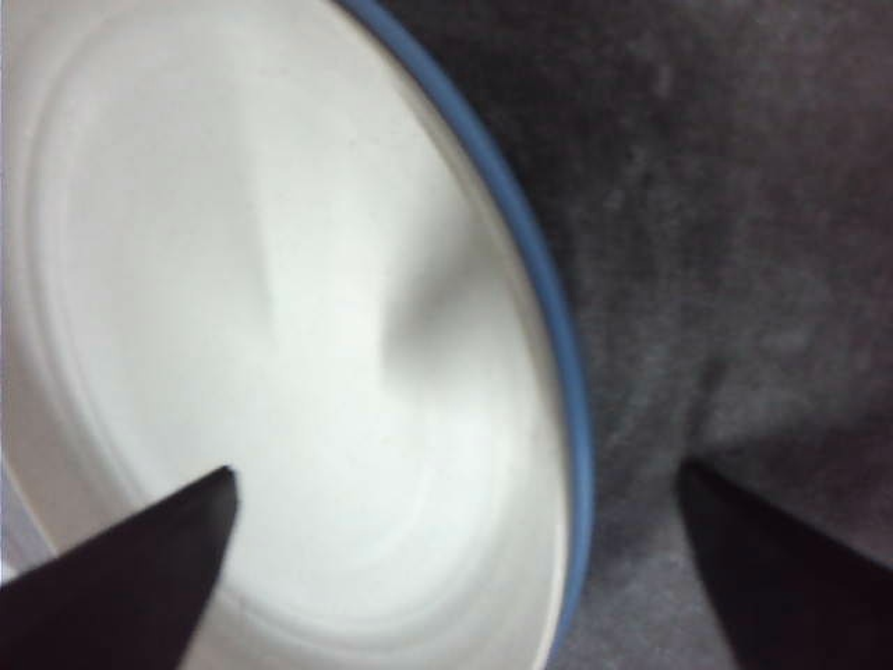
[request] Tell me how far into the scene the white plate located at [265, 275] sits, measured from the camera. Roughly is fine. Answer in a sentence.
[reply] Seen from the camera, the white plate located at [265, 275] lies at a depth of 16 centimetres.
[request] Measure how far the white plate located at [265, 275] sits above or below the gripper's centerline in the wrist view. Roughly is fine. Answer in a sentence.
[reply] In end-effector coordinates, the vertical delta from the gripper's pointing axis to the white plate located at [265, 275] is 3 centimetres up.
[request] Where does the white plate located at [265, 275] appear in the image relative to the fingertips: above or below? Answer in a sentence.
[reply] In the image, the white plate located at [265, 275] is above the fingertips.
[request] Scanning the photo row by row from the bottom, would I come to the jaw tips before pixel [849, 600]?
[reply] No.
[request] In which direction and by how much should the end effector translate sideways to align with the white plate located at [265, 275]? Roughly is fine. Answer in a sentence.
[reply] The lateral shift required before the jaws line up with the white plate located at [265, 275] is 5 centimetres left.
